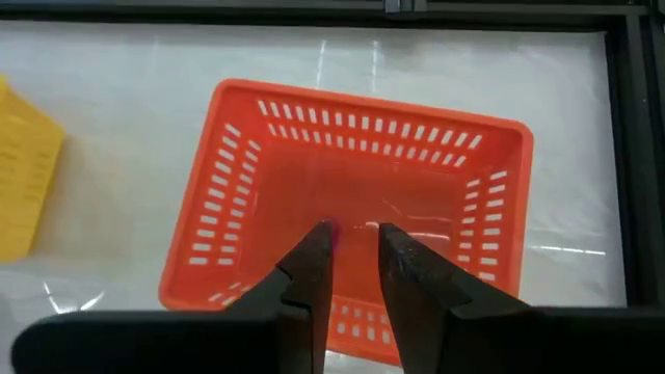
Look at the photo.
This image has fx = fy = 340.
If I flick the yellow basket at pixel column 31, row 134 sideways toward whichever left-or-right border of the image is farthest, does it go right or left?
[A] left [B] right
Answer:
[B] right
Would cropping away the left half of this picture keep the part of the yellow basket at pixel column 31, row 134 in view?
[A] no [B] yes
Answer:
[A] no
